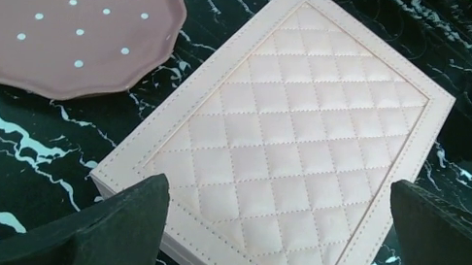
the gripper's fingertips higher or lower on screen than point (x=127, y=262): Higher.
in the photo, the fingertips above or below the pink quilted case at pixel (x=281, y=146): Below.
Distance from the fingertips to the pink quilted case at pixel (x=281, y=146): 11.1 cm.
